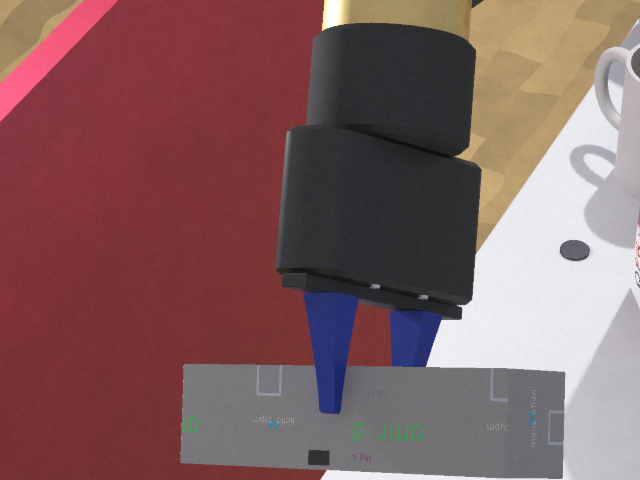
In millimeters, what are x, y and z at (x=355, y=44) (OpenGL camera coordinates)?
(15, 84, -1084)

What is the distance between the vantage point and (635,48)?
1775 millimetres

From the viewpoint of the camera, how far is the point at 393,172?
3.564ft

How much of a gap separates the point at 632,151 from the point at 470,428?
2.557ft

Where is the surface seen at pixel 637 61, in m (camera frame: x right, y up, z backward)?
(0.223, 0.126, -1.783)

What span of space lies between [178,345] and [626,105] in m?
0.392

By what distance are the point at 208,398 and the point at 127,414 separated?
29.30 inches

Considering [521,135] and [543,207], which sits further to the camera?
[521,135]

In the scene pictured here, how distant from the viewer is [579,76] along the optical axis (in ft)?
11.166

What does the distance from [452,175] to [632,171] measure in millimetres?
694

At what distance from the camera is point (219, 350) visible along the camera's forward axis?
199.5 cm

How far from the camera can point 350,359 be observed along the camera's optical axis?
7.555 ft

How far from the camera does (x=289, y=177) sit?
1.073 meters

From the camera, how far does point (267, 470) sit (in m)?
2.186

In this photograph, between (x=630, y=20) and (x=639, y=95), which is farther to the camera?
(x=630, y=20)

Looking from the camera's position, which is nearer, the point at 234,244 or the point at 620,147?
the point at 620,147

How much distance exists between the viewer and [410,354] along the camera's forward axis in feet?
3.654
